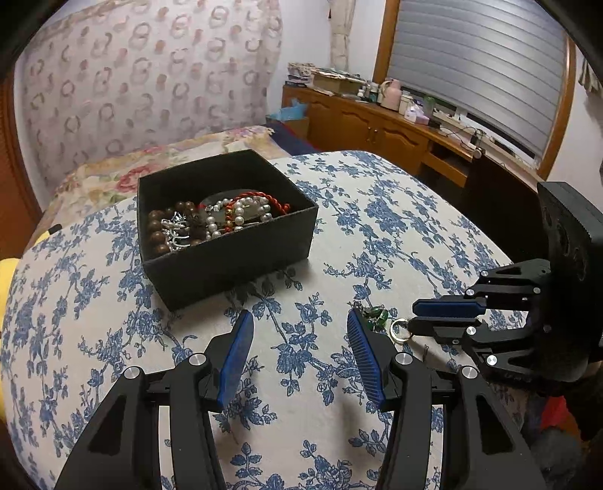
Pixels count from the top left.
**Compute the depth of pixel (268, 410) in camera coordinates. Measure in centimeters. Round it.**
12 cm from the camera.

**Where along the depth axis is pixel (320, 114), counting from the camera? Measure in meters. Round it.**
1.60 m.

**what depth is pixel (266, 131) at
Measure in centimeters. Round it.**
Estimated at 123 cm.

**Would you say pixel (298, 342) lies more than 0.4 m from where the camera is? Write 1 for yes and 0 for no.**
0

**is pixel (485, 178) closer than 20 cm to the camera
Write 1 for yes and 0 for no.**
0

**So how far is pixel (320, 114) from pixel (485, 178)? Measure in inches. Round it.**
I get 57 in.

